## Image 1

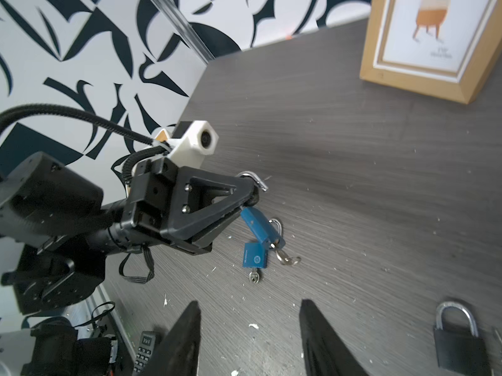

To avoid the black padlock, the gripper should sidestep left.
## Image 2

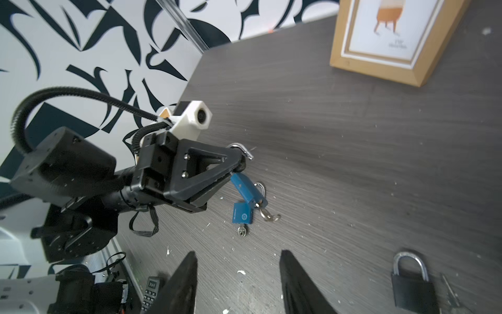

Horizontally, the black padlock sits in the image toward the right.
